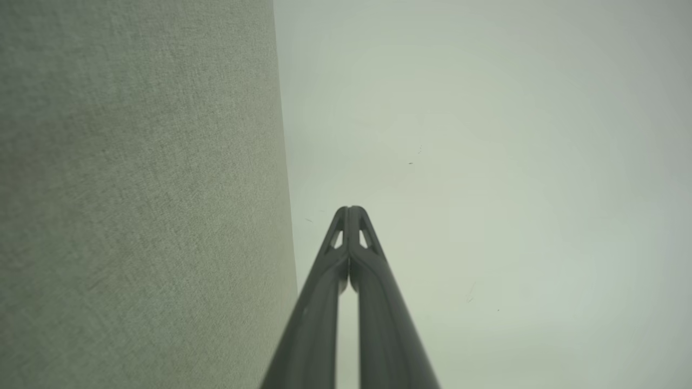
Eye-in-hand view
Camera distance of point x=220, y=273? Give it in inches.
8.4 in

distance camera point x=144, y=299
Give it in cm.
14.2 cm

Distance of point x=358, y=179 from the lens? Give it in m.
0.612 m

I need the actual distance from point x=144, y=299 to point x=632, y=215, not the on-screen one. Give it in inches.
35.4 in

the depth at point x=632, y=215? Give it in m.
0.574 m

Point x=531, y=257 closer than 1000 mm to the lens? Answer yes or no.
Yes

